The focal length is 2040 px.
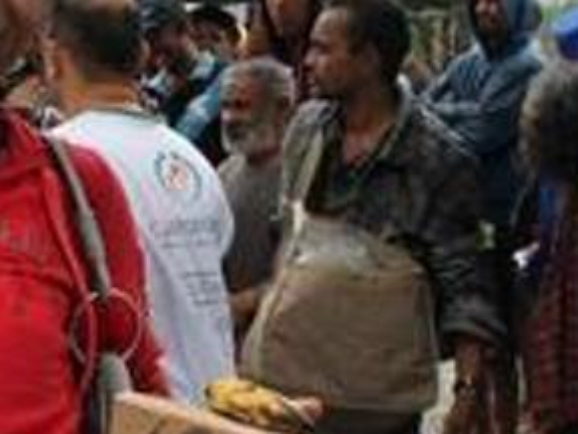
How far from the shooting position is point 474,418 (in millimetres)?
6267

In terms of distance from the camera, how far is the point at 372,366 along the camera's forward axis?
5045mm

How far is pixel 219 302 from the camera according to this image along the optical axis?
4.05 m

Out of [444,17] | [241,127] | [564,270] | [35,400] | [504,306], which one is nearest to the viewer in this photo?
[35,400]

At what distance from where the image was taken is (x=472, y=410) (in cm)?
611

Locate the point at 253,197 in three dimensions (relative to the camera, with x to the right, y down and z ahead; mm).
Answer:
(-99, -54, 5771)

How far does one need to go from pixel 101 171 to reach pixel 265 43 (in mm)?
5461

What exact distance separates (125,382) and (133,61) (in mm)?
1978

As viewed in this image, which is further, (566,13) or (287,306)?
(566,13)

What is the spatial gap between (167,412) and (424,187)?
300cm

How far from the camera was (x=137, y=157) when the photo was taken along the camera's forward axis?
13.0 ft

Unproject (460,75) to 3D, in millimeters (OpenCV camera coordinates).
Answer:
(704, -583, 8511)

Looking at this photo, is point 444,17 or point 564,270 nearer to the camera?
point 564,270

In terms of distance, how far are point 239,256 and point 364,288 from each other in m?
0.75

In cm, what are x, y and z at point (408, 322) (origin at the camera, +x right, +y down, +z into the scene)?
(29, 26, 509)

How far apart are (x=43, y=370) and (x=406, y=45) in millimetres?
3279

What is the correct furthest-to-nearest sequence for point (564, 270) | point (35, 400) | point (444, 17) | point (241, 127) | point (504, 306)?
point (444, 17)
point (504, 306)
point (241, 127)
point (564, 270)
point (35, 400)

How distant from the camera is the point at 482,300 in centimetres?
521

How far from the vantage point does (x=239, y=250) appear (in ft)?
18.8

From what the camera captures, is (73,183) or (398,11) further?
(398,11)

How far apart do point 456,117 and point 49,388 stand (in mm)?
6056

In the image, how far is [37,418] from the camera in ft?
6.76

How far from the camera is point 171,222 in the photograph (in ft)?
12.9
